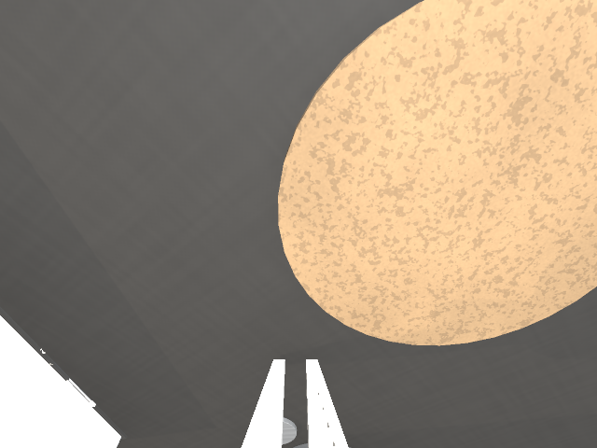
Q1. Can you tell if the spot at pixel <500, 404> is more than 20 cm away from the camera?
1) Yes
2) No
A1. 2) No

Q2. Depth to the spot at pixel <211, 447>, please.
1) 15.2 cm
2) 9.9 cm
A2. 1) 15.2 cm

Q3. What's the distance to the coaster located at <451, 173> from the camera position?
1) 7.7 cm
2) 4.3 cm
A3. 1) 7.7 cm

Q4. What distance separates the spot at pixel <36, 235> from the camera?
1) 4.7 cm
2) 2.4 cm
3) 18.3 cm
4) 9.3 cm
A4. 4) 9.3 cm

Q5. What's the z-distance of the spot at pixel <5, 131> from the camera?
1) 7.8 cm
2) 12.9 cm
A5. 1) 7.8 cm

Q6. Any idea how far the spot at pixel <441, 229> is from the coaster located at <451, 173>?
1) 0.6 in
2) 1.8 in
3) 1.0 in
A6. 1) 0.6 in

